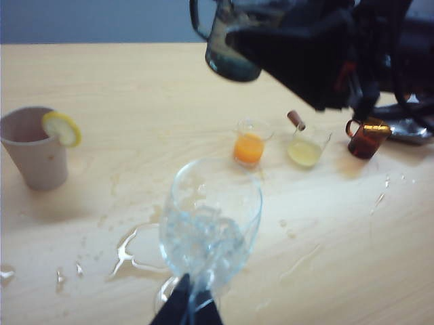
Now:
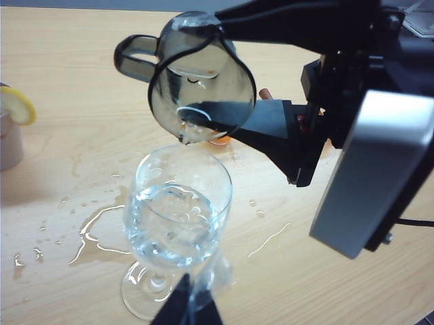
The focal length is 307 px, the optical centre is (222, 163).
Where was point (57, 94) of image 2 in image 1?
[99, 120]
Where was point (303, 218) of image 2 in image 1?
[336, 240]
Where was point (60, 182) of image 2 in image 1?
[100, 201]
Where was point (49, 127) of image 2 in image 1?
[91, 150]
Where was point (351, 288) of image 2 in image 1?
[389, 315]
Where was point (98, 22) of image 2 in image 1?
[136, 54]
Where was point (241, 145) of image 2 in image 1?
[270, 166]
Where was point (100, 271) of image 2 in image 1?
[134, 287]
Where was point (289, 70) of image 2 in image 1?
hidden
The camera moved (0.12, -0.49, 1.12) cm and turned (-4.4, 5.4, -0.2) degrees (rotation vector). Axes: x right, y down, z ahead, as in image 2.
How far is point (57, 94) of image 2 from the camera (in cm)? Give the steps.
Match in image 1: (99, 120)
Lens distortion: small
With the camera's turn undone = (99, 120) rotated by (4.4, -5.4, 0.2) degrees = (62, 93)
Parallax in x = 62 - 57 = 5 px, too small to triangulate
Depth by eye ≈ 49.8 cm
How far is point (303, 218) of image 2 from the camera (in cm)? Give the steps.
Match in image 1: (336, 240)
Lens distortion: small
With the camera's turn undone = (336, 240) rotated by (4.4, -5.4, 0.2) degrees = (302, 214)
Parallax in y = 214 - 218 = -4 px, too small to triangulate
Depth by eye ≈ 46.1 cm
